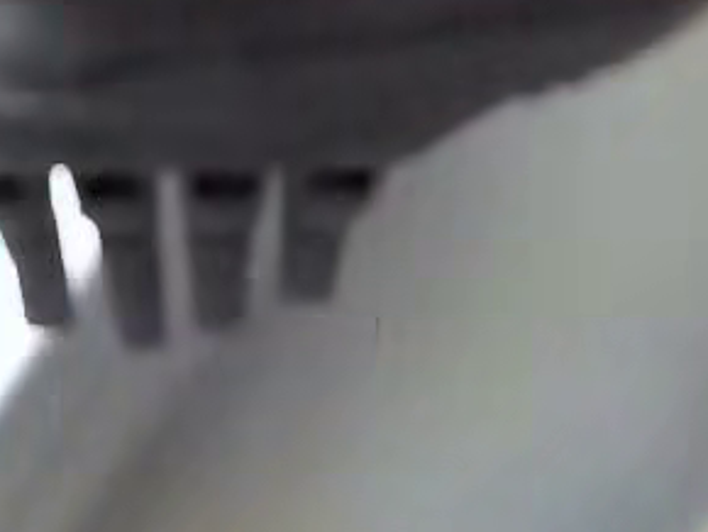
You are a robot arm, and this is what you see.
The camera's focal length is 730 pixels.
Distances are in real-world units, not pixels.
Now find how far the spot at <203, 208> is from the spot at <84, 362>. Answer in a sentence.

I'd say 0.256 m.

What's the camera depth reading for the spot at <64, 416>? Answer in a sentence.

The camera is 0.334 m from the spot at <64, 416>.

So is the spot at <84, 362> further from the camera than 0.14 m, would you say?

Yes

How far away from the viewer does the spot at <184, 142> sit? Answer in a sentence.

The depth is 0.069 m.

Give me the range from the camera to the spot at <81, 291>. Answer in a sentence.

It's about 0.307 m away.

Tell me the distance from the viewpoint to the spot at <115, 276>. Tell me briefly.

Looks like 0.112 m.

Let me know whether the spot at <352, 194> is farther from the camera than 0.17 m.

No

